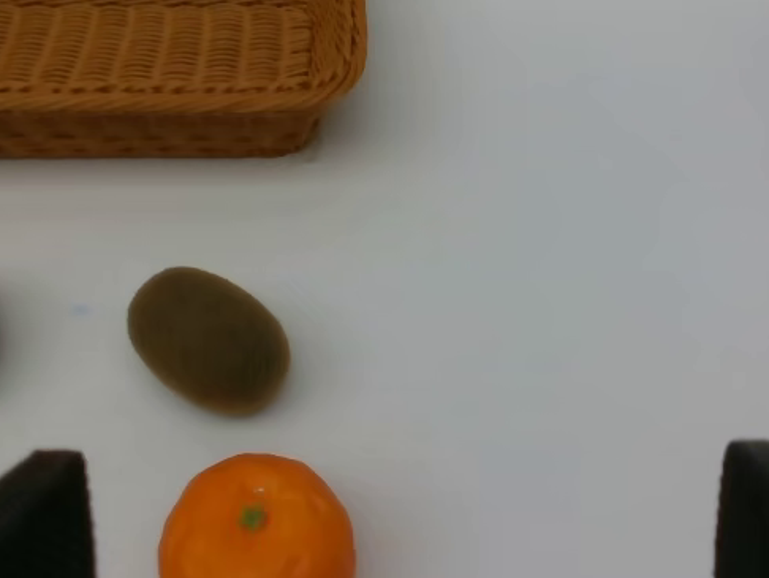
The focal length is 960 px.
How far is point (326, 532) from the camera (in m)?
0.343
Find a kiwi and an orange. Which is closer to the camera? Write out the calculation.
Kiwi: pixel (208, 338), depth ~ 41.5 cm
Orange: pixel (258, 543), depth ~ 33.7 cm
Depths: 33.7 < 41.5
Closer to the camera: orange
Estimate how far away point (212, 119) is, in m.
0.502
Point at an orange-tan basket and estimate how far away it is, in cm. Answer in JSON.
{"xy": [109, 40], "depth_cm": 61.7}
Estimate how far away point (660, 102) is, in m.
0.580
